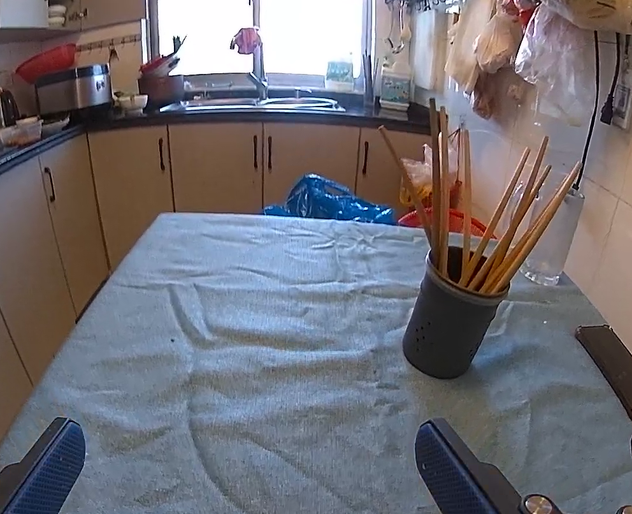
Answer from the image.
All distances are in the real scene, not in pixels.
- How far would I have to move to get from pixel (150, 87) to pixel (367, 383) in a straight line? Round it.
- Approx. 174cm
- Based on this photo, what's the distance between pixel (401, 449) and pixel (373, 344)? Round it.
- Approx. 13cm
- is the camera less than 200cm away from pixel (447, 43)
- Yes
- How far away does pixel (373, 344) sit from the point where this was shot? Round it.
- Approx. 38cm
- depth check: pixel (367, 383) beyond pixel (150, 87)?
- No
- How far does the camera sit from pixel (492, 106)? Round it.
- Approx. 103cm
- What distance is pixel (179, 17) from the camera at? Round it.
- Approx. 171cm
